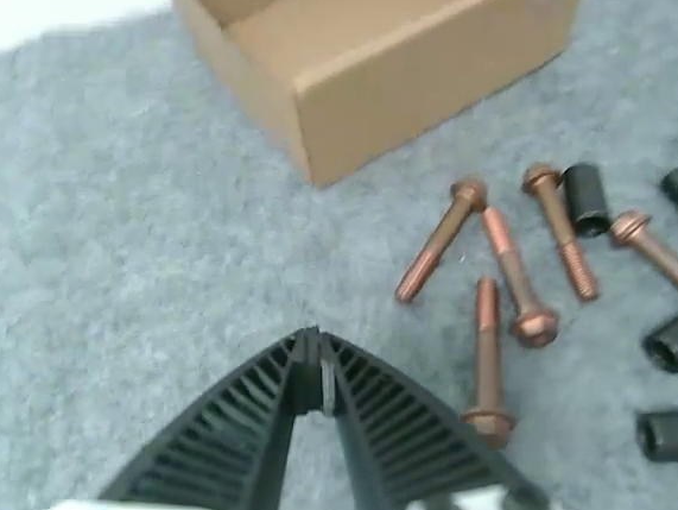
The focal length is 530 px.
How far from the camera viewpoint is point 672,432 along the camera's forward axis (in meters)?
0.192

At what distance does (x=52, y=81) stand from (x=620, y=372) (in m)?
0.395

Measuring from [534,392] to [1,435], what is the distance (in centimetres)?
23.0

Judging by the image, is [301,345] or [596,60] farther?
[596,60]

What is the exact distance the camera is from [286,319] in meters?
0.254

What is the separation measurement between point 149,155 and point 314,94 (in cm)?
13.3

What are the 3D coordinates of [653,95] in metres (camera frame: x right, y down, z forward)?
(0.185, -0.094, 0.311)

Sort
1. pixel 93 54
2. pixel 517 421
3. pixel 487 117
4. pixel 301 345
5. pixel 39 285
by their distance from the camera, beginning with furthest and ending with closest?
pixel 93 54 → pixel 487 117 → pixel 39 285 → pixel 517 421 → pixel 301 345

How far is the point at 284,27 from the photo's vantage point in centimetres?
38.7

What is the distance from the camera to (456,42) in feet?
0.872

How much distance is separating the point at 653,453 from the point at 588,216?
107 millimetres

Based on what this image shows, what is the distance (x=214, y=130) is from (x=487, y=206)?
0.174m

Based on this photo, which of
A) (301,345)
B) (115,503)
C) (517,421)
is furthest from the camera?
(517,421)

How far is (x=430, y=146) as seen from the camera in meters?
0.308

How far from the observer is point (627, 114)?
305 mm

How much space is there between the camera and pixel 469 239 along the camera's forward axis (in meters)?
0.268

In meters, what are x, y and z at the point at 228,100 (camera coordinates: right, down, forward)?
(-0.072, -0.101, 0.352)

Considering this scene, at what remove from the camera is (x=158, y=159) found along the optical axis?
326 millimetres

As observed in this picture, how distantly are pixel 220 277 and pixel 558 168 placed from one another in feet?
0.621

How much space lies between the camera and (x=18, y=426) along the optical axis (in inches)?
9.42

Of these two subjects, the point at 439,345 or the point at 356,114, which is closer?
the point at 439,345

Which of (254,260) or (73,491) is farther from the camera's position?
(254,260)

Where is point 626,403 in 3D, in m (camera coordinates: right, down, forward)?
(0.116, 0.060, 0.215)
